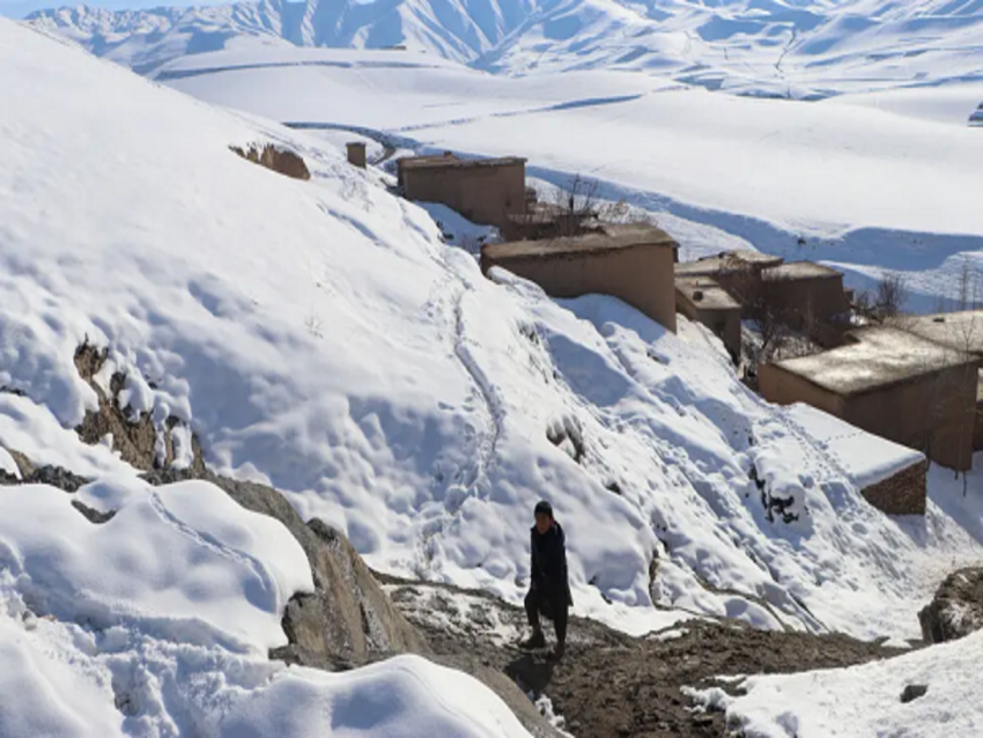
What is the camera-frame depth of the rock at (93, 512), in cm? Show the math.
Edges: (71, 502), (115, 514)
Actual span across the view ~ 20.4 cm
Span in the image = sqrt((115 - 71)**2 + (514 - 502)**2) = 46 px
Focal length ~ 1060 px
Distance = focal length * actual span / span in the image = 1060 * 20.4 / 46 = 470.1 cm
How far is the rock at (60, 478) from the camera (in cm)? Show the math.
Edges: (33, 470), (88, 482)
Actual span across the view ~ 28.4 cm
Span in the image = sqrt((88 - 33)**2 + (482 - 470)**2) = 56 px
Distance = focal length * actual span / span in the image = 1060 * 28.4 / 56 = 537.6 cm
